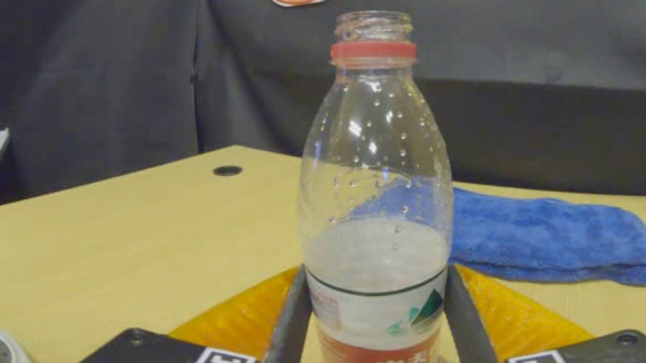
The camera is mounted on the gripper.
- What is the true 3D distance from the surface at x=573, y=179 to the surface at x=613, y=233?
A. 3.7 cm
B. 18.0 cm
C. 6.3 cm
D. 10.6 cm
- B. 18.0 cm
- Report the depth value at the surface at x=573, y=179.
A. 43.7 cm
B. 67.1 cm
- A. 43.7 cm
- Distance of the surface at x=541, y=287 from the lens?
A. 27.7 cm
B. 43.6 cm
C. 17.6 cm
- A. 27.7 cm
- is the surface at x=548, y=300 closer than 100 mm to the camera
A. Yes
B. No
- B. No
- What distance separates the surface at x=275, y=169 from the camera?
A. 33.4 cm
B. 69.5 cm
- B. 69.5 cm
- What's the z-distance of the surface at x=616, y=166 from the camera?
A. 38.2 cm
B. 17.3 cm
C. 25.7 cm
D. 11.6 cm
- A. 38.2 cm
